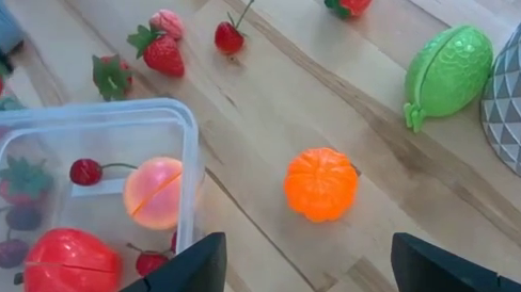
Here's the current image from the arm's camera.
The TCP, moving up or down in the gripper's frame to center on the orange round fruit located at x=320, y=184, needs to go 2.4 cm down.
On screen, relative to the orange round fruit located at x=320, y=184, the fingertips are lower.
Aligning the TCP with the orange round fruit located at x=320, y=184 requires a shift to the right.
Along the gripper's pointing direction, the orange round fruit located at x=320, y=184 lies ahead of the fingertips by 12.3 cm.
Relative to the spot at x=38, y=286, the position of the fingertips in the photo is higher.
